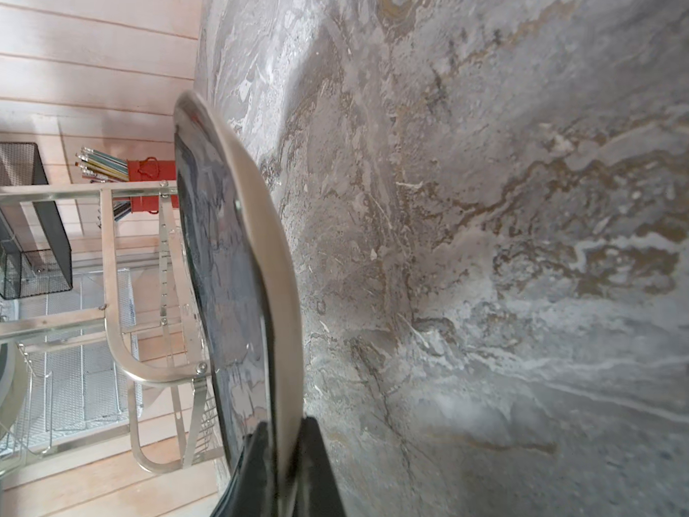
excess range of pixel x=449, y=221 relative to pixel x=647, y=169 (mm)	52
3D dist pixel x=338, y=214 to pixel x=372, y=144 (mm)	51
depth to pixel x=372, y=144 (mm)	193
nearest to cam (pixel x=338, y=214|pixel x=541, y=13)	pixel x=541, y=13
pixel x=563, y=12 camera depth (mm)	117
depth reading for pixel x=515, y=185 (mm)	135
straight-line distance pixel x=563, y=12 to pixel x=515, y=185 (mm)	50
